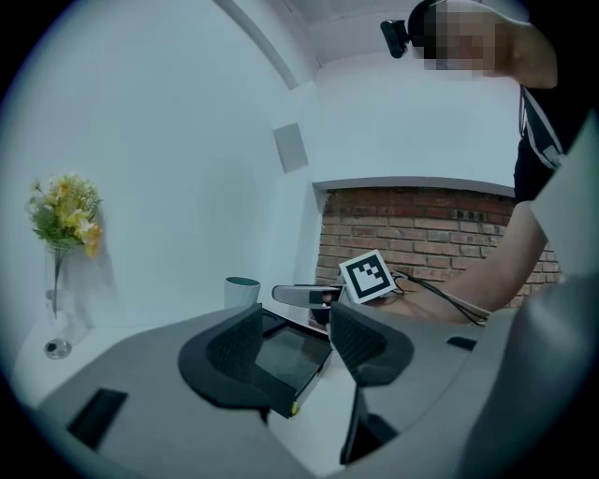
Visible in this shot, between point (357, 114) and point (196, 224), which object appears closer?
point (196, 224)

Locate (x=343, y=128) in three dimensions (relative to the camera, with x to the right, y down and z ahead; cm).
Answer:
(23.9, -60.5, 64.4)

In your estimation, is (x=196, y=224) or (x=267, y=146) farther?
(x=267, y=146)

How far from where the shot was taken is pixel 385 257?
583 millimetres

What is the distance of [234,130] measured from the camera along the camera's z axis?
1.370 ft

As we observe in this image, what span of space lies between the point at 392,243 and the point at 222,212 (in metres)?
0.705

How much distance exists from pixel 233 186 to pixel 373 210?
63.1cm

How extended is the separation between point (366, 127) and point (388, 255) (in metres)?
0.658

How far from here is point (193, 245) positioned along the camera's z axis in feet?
1.157

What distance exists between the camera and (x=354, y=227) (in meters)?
0.676

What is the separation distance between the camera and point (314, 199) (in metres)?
0.692

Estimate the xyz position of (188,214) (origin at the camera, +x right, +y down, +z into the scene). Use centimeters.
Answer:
(-31.0, -6.7, 33.4)

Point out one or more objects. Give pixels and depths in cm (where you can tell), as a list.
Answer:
- cup (241, 291)
- tray (281, 357): 22.5 cm

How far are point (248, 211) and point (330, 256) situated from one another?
0.444m

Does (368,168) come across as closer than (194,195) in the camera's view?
No

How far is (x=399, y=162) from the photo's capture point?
1.610 feet

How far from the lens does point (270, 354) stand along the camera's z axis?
23.1 cm

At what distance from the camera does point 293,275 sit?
57.6cm
